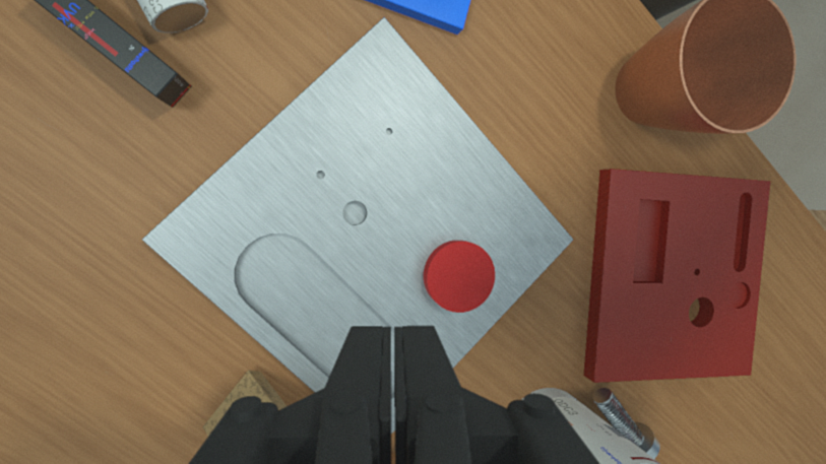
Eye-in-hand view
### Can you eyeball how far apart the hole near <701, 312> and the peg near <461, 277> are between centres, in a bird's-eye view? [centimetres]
21

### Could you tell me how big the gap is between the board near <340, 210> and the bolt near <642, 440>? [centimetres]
10

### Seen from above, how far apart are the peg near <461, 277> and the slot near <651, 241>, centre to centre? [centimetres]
16

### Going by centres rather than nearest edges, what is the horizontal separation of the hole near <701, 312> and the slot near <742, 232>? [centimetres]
7

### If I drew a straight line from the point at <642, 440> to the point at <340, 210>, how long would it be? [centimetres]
29

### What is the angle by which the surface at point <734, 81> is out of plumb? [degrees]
13

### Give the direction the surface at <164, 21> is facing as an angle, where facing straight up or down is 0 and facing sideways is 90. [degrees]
90

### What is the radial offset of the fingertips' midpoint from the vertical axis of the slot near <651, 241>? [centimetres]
24

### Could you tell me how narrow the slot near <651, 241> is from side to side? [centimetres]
3

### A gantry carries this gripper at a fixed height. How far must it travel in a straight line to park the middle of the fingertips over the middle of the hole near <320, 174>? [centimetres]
6

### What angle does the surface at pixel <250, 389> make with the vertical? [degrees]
46

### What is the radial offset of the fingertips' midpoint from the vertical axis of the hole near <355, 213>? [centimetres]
3

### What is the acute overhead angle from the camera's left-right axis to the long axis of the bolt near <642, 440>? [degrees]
52

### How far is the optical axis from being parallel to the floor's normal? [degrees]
15

